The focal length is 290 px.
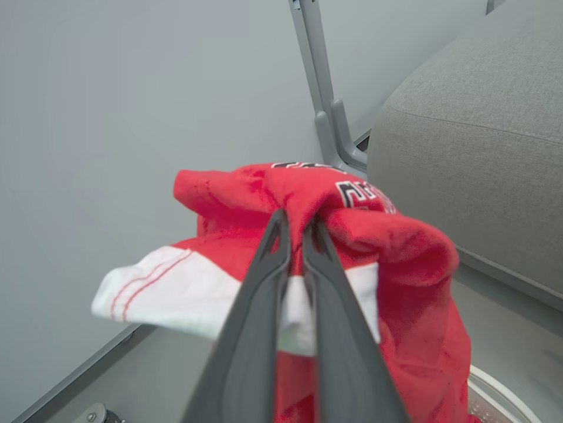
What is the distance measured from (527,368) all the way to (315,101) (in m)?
0.66

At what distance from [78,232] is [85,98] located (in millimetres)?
217

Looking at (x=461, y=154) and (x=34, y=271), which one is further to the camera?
(x=34, y=271)

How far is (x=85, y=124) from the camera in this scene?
422 millimetres

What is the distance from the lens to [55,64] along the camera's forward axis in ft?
1.22

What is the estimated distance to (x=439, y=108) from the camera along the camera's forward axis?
0.41 meters

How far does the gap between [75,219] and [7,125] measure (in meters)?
0.16

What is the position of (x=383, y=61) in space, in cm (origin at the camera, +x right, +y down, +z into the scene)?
(29.7, -43.2, 79.7)

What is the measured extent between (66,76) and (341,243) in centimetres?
47.5

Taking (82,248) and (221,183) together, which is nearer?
(221,183)

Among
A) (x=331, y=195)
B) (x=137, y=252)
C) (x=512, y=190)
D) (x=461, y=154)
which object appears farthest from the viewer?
(x=137, y=252)

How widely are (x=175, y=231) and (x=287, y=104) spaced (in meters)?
0.37

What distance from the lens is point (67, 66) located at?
1.250 feet

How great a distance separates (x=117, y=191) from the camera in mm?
489

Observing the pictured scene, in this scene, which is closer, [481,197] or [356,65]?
[481,197]

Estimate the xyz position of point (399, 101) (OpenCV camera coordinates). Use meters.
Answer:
(0.198, -0.185, 0.467)

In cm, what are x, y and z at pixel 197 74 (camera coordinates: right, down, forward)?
(-14.8, -24.2, 49.6)

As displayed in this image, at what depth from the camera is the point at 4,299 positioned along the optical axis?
0.44m

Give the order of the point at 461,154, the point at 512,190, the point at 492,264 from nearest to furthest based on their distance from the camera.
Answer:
the point at 512,190, the point at 461,154, the point at 492,264

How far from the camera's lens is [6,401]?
50.2cm

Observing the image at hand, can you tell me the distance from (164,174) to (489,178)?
520 mm

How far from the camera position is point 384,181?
52.1 centimetres

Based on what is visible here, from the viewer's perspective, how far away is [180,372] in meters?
0.58
